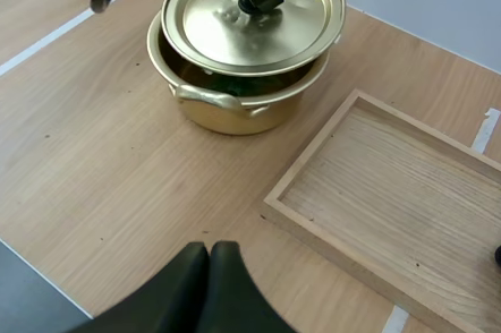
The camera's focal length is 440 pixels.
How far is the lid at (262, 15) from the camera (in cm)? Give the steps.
Actual size ~ 15.4 cm
Edge pixels: (164, 28), (344, 5)
Size in the image = sqrt((344 - 164)**2 + (28 - 5)**2) = 181 px
Distance from the camera = focal length * actual size / size in the image = 440 * 15.4 / 181 = 37.4 cm
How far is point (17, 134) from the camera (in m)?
0.411
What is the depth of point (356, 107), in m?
0.441
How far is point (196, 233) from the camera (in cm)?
36.2
